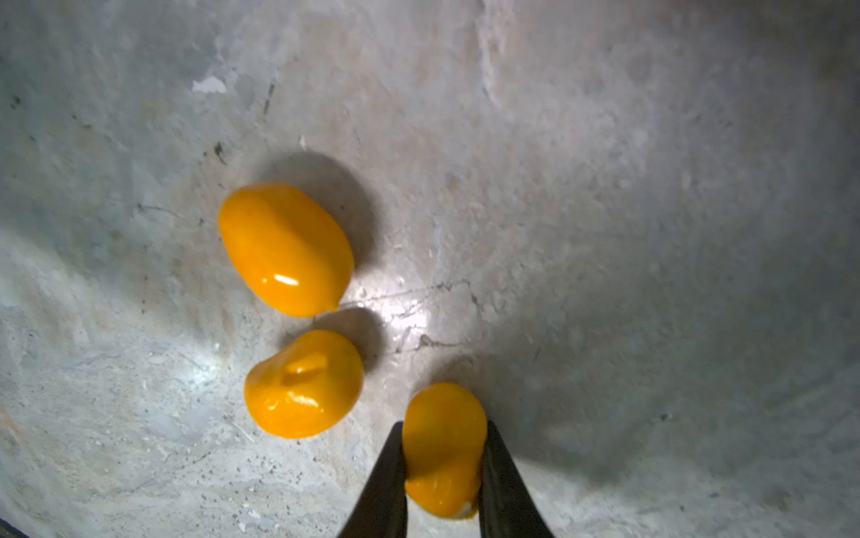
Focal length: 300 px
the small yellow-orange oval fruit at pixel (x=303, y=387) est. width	2.5 cm
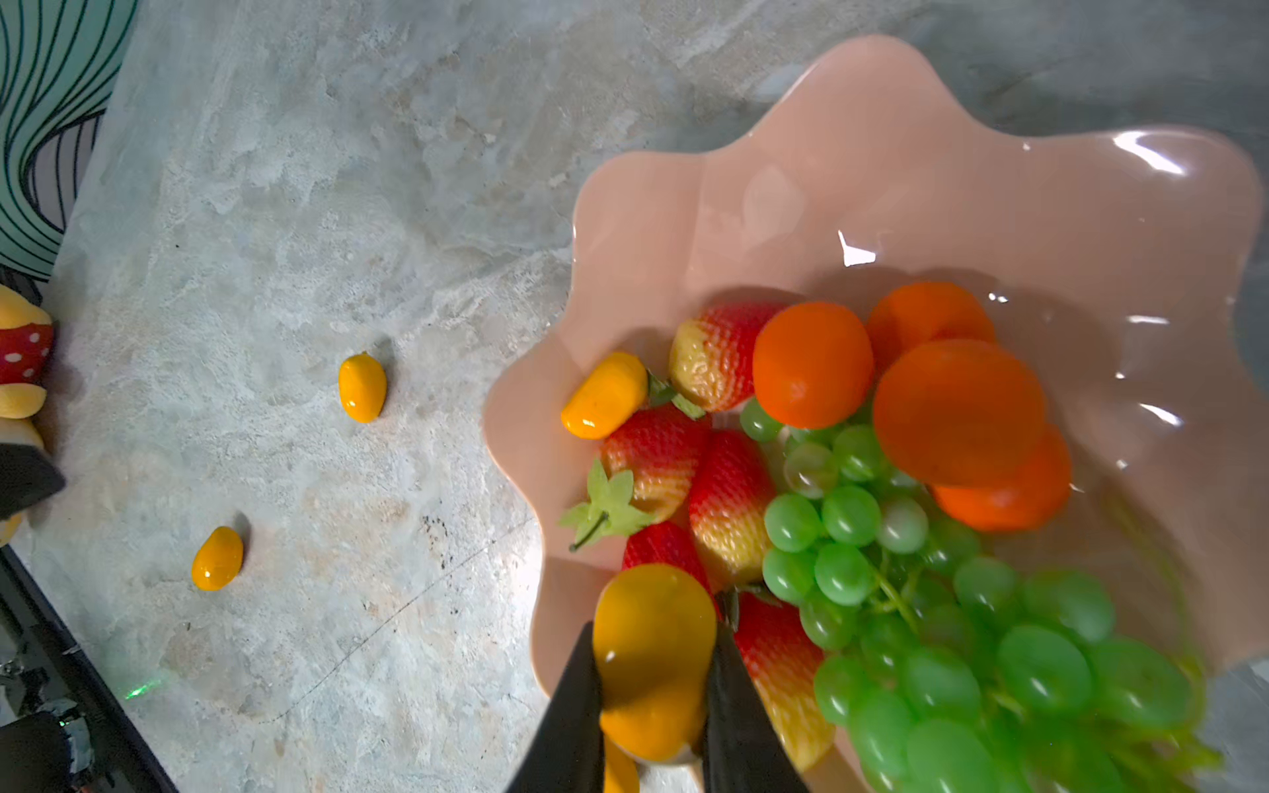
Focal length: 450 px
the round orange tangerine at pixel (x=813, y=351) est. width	3.9 cm
